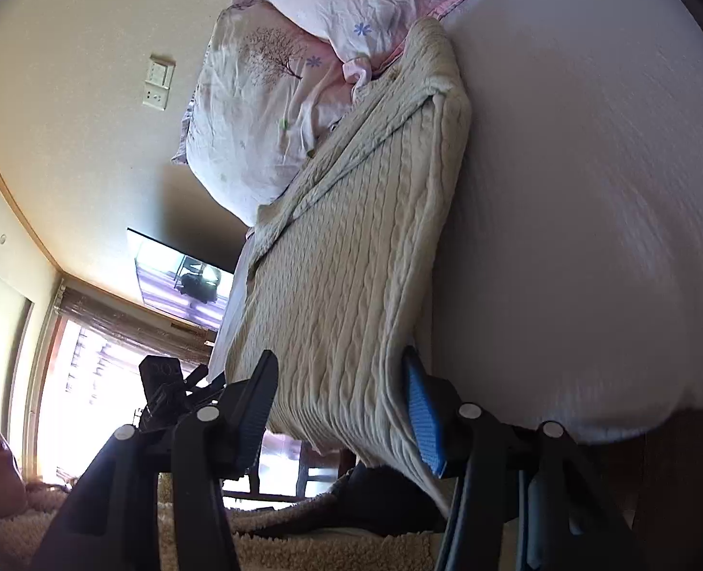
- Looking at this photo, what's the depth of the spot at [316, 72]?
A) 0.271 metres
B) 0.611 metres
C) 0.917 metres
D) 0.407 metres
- D
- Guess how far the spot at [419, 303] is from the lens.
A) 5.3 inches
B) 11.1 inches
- A
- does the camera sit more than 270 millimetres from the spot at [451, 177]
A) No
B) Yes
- A
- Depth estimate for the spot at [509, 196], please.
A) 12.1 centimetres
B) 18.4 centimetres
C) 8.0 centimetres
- A
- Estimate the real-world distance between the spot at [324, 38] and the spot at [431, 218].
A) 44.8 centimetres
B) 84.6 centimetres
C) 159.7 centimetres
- A
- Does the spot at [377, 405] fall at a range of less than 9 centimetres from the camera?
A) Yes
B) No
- B
